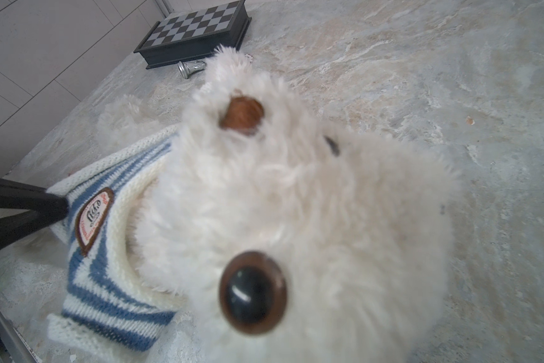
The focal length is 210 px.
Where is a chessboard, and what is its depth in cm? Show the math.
Position in the image: (185, 37)
Edge pixels: (135, 49), (250, 21)
Span in pixels = √((250 − 135)² + (49 − 21)²) = 118 px
Real span ≈ 26.6 cm
Depth = focal length × real span / span in pixels = 210 × 26.6 / 118 = 47.3 cm
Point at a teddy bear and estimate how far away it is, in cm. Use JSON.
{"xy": [218, 185], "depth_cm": 6.8}
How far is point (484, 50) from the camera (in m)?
0.276
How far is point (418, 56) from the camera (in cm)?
30.2
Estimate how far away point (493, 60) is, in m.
0.265
